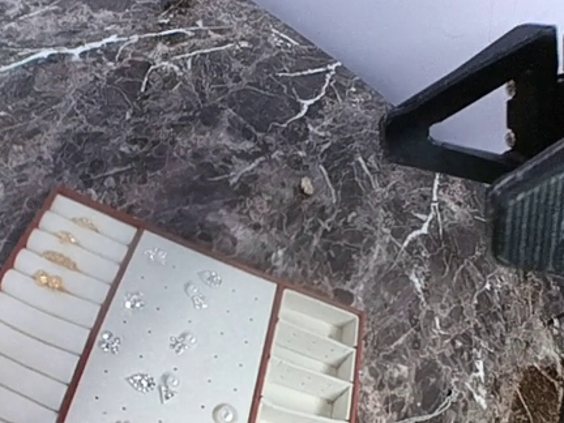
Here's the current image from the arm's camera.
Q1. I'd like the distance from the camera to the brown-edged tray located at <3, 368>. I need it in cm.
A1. 17.9

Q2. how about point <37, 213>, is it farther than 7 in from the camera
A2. yes

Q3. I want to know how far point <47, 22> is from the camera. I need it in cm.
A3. 37.2

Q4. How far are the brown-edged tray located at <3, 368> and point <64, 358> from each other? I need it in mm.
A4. 33

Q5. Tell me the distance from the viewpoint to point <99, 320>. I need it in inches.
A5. 8.4

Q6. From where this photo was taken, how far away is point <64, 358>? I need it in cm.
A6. 19.5

